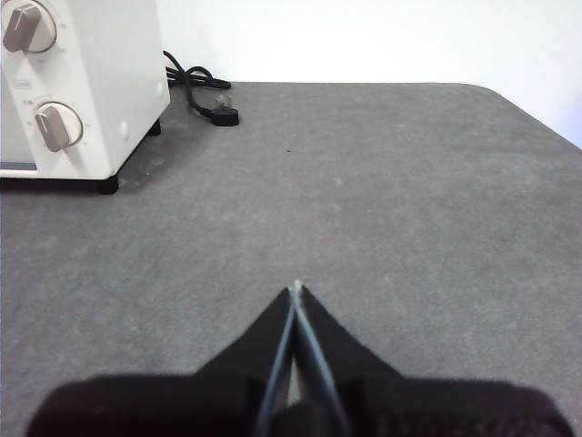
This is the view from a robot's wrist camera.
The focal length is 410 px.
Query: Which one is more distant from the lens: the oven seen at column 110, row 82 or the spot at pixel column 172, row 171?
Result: The spot at pixel column 172, row 171.
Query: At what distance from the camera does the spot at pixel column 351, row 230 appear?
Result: About 365 mm.
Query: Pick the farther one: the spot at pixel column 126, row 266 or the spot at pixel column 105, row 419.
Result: The spot at pixel column 126, row 266.
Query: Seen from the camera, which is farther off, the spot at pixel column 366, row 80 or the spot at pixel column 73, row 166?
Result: The spot at pixel column 366, row 80.
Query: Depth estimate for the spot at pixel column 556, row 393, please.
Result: About 238 mm.
